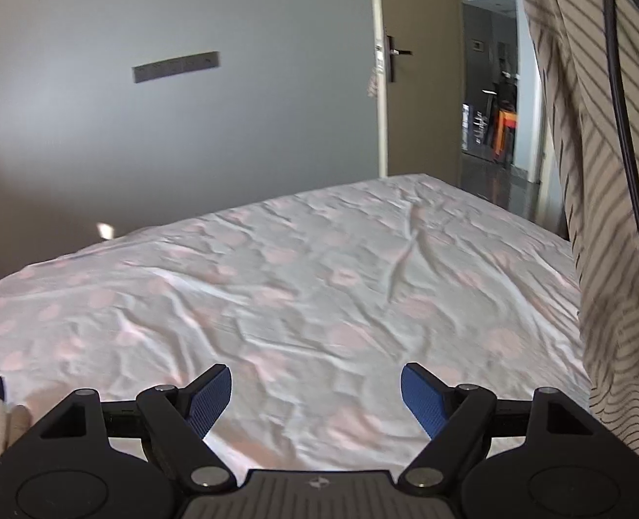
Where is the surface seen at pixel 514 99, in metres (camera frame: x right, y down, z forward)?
(2.240, -1.880, 3.469)

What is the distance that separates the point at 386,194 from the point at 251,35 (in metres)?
1.157

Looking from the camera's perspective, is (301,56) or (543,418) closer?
(543,418)

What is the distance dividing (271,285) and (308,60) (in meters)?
1.484

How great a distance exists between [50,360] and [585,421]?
2.512 ft

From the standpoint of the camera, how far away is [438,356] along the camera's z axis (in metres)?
0.534

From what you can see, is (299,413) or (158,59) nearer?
(299,413)

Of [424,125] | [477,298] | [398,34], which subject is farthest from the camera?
[424,125]

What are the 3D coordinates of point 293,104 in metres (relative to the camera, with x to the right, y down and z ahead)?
(-0.138, -0.823, 1.803)

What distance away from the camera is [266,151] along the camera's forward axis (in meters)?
1.862

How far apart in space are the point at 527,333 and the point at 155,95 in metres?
1.799

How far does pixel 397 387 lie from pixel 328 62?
5.835 feet

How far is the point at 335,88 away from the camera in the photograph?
182.2 centimetres

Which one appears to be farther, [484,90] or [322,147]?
[484,90]

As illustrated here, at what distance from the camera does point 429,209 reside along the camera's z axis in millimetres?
1063

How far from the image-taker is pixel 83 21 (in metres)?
1.196

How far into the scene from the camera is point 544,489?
0.046 metres

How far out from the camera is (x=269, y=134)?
5.999ft

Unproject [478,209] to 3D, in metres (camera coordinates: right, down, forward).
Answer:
(0.504, -0.164, 1.067)

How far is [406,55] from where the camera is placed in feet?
5.612

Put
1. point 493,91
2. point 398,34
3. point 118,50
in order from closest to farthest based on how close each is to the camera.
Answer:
1. point 118,50
2. point 398,34
3. point 493,91

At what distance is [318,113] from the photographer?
1861 millimetres

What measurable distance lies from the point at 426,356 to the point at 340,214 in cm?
60.6
